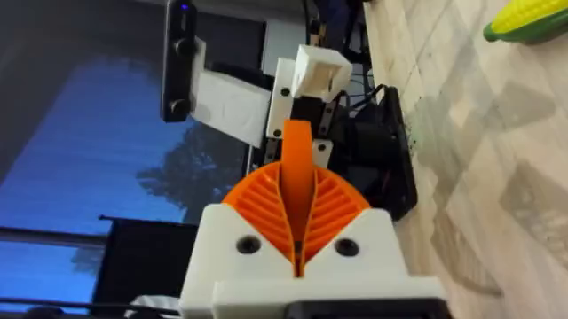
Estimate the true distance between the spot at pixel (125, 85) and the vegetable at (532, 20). 8.9 feet.
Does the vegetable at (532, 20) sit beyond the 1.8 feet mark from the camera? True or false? False.
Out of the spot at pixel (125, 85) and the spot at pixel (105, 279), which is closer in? The spot at pixel (105, 279).
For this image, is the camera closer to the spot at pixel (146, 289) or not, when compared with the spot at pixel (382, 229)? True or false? False.
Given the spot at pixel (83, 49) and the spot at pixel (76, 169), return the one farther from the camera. The spot at pixel (83, 49).
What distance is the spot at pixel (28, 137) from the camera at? 7.4 feet.
